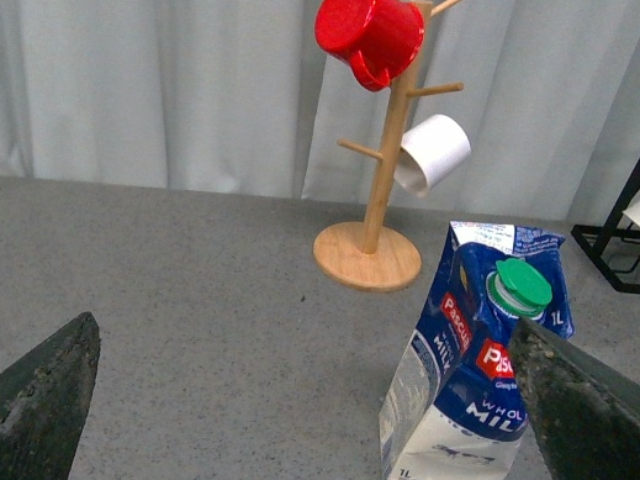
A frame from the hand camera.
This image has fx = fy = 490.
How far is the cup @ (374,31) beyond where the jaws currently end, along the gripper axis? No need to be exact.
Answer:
0.35 m
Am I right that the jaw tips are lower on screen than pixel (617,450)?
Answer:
no
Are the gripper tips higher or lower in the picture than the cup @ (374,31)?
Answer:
lower
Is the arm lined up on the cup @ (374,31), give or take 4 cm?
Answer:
no
